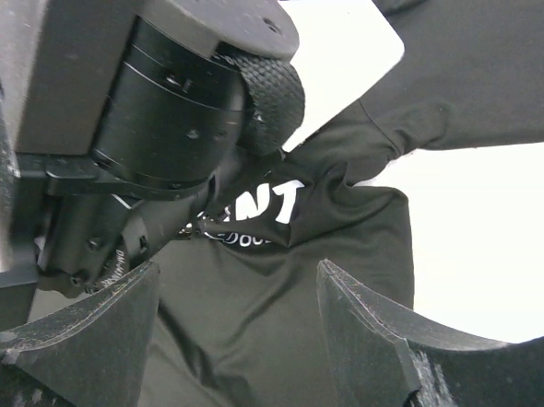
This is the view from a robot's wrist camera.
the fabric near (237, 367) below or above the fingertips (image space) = Below.
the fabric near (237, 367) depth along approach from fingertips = 2.4 cm.
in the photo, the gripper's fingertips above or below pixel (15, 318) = Above.
